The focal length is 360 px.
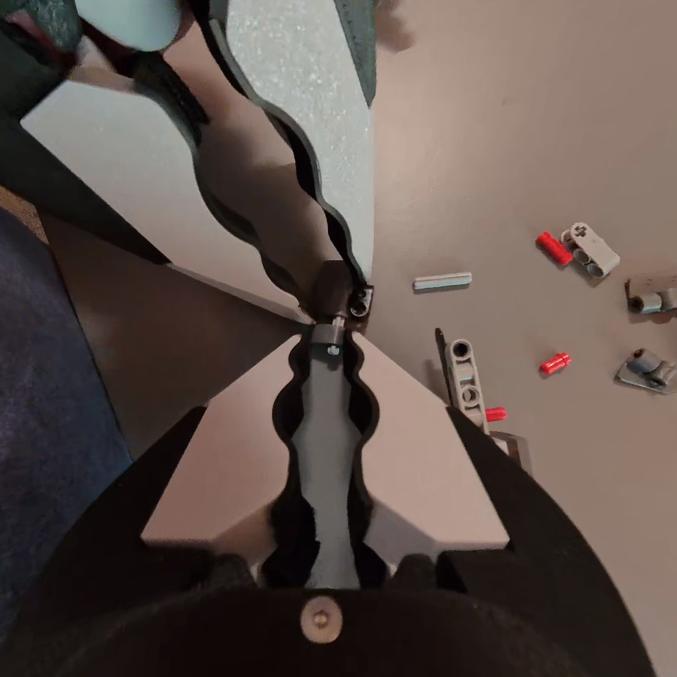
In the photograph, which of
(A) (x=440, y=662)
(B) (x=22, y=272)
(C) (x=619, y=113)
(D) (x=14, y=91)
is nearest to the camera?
(A) (x=440, y=662)

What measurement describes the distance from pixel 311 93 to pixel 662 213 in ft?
0.499

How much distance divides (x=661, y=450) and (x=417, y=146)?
15.9 centimetres

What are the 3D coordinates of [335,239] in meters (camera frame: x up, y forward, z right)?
(0.034, 0.133, -0.002)

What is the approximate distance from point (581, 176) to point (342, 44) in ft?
0.401

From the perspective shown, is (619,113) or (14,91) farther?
(619,113)

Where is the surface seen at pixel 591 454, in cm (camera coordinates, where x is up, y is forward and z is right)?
(-4.8, 14.6, 10.1)

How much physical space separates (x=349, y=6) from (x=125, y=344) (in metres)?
0.145

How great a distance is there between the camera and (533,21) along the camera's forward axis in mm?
170

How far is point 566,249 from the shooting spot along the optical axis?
0.156 metres

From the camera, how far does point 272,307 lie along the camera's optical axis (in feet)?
0.437

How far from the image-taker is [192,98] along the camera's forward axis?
11.9 cm

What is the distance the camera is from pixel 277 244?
16.3 centimetres

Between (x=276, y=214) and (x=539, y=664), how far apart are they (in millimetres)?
164

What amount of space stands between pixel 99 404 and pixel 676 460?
23.5 cm

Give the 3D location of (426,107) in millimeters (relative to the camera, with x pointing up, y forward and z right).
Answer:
(98, 168, 37)

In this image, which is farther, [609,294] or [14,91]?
[609,294]

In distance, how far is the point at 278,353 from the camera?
114 millimetres

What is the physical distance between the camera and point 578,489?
0.144 meters

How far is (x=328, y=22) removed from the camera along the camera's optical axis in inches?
3.41

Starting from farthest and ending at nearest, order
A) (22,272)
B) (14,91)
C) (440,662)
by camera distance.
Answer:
(22,272)
(14,91)
(440,662)

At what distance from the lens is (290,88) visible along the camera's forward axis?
9.0cm

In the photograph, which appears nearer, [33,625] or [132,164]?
[33,625]
